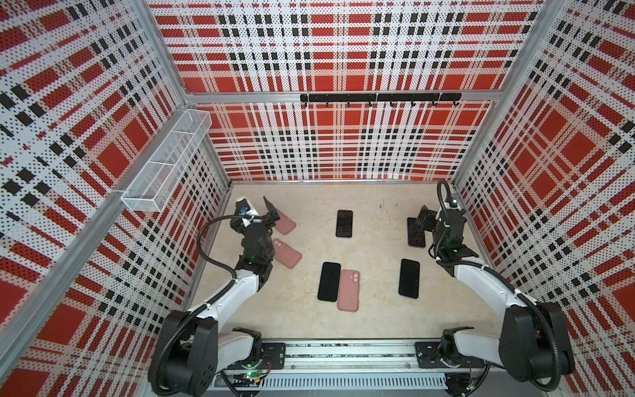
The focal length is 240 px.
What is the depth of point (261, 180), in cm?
129.2
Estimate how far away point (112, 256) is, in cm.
62.7
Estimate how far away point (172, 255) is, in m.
0.860
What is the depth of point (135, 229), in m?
0.698
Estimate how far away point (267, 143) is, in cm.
110.9
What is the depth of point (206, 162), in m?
1.105
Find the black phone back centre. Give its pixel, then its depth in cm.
(344, 219), 106.9 cm
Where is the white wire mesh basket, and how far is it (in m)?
(155, 184), 0.711 m
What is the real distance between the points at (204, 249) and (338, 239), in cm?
57.9
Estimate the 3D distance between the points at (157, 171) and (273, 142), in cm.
48.6
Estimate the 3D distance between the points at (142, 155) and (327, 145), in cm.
68.9
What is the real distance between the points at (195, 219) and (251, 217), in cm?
48.8
